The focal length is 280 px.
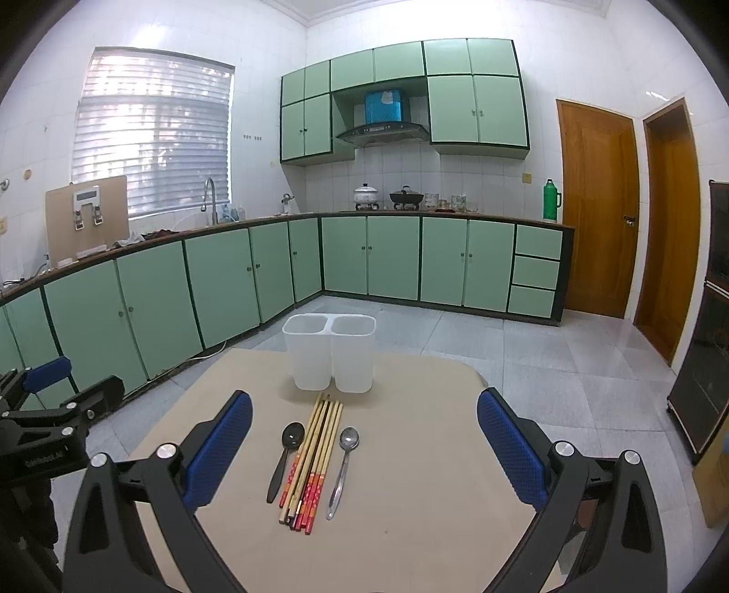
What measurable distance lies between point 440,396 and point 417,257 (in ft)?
5.50

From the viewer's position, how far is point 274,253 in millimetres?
1810

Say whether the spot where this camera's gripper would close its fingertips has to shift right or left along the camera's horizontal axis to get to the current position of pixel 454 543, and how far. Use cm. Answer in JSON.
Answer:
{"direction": "right", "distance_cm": 8.9}

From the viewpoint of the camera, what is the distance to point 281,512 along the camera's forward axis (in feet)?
0.73

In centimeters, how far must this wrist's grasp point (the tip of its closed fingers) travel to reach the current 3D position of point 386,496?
21.8

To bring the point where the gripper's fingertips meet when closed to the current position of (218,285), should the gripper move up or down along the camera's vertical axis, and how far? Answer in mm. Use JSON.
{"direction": "up", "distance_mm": 179}

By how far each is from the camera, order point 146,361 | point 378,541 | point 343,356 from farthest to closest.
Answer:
1. point 146,361
2. point 343,356
3. point 378,541

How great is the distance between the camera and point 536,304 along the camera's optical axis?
1.71m

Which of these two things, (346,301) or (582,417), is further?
(346,301)

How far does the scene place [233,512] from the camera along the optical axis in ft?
0.74

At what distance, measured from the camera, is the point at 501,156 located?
70.52 inches

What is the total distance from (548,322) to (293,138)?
2.60 m

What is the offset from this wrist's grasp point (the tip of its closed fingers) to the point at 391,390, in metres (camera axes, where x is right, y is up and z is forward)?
(0.045, -0.095, 0.325)

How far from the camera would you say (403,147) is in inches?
85.52

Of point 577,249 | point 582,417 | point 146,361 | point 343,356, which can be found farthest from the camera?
point 577,249

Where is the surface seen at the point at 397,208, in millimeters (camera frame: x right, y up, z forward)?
(276, 840, 2173)

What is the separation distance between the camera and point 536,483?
61mm

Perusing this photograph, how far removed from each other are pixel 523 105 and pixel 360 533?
2285 mm

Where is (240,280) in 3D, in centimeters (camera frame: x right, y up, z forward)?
(-73.4, 18.4, 155.2)

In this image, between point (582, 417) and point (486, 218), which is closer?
point (582, 417)

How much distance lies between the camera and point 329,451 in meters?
0.31

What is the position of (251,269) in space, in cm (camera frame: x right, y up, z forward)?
(-69.2, 25.7, 162.8)

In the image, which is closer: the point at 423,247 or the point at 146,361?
the point at 146,361

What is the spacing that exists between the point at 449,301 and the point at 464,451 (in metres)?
1.78

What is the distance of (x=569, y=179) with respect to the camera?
1647 mm

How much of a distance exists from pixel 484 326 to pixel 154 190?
236.2 centimetres

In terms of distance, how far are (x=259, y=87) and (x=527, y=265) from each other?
2.66 m
